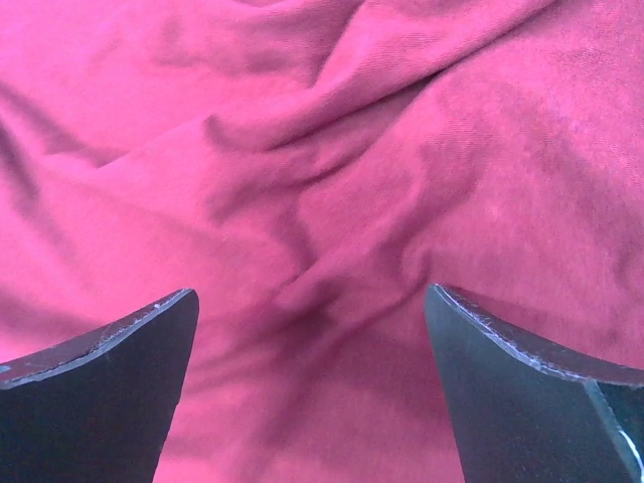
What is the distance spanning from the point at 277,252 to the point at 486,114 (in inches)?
4.06

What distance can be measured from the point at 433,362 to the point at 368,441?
43mm

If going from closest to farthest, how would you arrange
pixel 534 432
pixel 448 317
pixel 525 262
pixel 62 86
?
pixel 534 432, pixel 448 317, pixel 525 262, pixel 62 86

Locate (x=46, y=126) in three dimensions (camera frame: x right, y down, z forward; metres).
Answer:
(-0.164, -0.070, 0.232)

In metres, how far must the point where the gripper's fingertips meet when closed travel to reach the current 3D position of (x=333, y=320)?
0.024

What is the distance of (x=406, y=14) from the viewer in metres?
0.155

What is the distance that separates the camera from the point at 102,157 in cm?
21.4

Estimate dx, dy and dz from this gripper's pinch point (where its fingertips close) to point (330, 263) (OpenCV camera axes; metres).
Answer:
(0.008, -0.011, 0.017)

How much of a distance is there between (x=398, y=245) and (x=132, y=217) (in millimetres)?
141

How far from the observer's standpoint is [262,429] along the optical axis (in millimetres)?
180

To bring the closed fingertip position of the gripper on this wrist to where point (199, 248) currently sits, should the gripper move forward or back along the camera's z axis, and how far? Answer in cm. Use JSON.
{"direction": "forward", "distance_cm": 4.5}

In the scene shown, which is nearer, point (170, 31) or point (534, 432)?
point (534, 432)

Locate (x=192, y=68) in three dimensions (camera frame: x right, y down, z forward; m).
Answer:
(-0.066, -0.088, 0.199)

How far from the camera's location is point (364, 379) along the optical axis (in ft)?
0.542

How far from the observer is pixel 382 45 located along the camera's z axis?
153 mm

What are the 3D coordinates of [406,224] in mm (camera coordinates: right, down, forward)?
(33, -8, 159)

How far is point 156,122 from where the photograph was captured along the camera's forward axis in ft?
0.675

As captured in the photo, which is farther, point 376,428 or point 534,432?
point 376,428

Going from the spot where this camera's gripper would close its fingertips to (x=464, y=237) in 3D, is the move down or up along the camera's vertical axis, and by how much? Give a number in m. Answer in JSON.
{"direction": "up", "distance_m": 0.022}

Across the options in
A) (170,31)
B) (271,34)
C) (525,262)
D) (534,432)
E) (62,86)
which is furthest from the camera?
(62,86)

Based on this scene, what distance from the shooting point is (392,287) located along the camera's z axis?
0.162 meters

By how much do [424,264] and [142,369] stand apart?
106 mm

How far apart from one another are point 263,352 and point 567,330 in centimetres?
12.3

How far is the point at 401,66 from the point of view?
0.153 m

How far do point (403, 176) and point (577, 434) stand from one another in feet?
0.380

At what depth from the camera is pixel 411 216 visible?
0.158m

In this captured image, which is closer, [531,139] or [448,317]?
[448,317]
